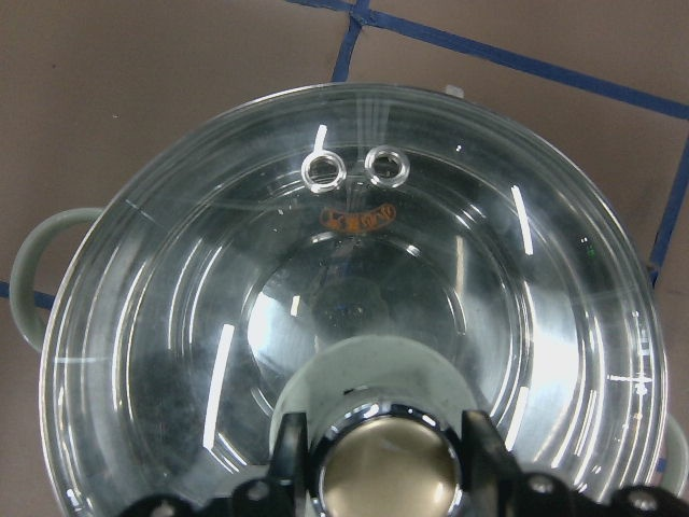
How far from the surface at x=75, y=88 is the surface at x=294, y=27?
14.9 centimetres

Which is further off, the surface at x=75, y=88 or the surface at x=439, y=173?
the surface at x=75, y=88

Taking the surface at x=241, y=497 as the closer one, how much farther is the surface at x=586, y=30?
22.3 centimetres

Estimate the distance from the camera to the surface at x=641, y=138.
33.6 centimetres

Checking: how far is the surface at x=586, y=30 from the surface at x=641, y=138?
8.1 centimetres

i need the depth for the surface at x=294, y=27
32.6 centimetres

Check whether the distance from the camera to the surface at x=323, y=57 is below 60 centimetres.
yep

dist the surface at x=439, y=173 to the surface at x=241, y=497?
14.3 centimetres

